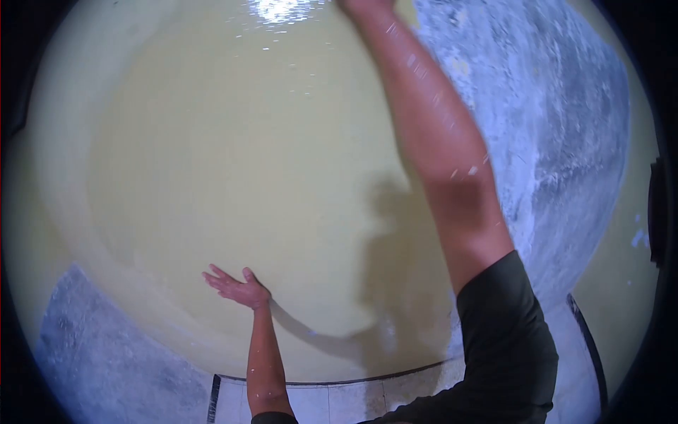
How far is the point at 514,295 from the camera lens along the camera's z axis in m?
0.13

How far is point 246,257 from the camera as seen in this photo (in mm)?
425

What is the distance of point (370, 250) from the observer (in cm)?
42.6

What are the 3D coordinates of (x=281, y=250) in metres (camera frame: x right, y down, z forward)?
(-0.106, 0.074, 0.415)

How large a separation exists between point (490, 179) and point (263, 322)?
50.1cm

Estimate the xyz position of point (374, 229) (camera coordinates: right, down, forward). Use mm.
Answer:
(73, 30, 393)

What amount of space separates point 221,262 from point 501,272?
503mm

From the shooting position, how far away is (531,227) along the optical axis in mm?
396

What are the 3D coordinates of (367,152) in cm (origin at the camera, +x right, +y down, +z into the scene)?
(4.8, -8.6, 30.3)

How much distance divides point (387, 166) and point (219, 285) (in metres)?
0.47

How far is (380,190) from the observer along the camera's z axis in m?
0.34

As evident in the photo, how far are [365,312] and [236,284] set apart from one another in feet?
1.17

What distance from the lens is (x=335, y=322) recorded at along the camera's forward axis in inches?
23.34

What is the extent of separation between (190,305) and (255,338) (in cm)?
35.3

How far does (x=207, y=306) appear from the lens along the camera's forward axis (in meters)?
0.56

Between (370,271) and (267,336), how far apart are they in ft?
0.90

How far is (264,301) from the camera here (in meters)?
0.46

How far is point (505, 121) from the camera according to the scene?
0.26 metres
